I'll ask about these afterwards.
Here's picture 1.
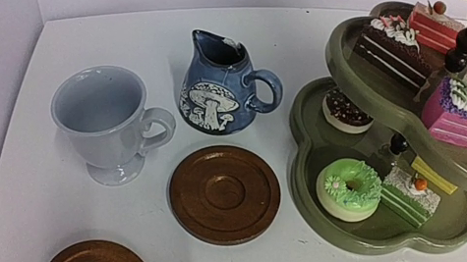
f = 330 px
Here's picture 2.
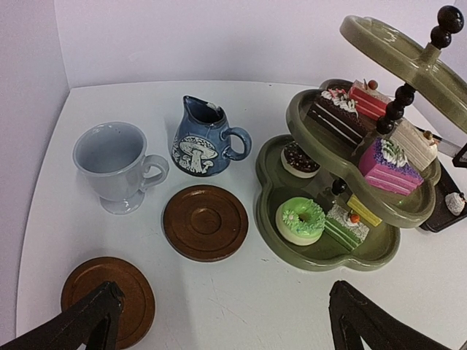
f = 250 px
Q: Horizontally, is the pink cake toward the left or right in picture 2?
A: right
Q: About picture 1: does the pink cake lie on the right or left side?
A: right
